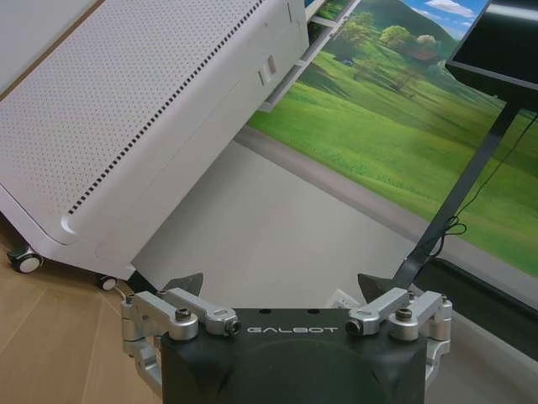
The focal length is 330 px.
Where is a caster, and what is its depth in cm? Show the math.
Pixel: (25, 260)
Edge pixels: (20, 248), (32, 271)
Apparent span = √((32 - 20)² + (271 - 248)²) = 26 px
True span ≈ 6.0 cm
Depth = focal length · true span / apparent span = 330 · 6.0 / 26 = 76.2 cm
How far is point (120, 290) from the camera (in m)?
1.053
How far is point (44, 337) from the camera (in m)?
0.593
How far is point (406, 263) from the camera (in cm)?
79.5
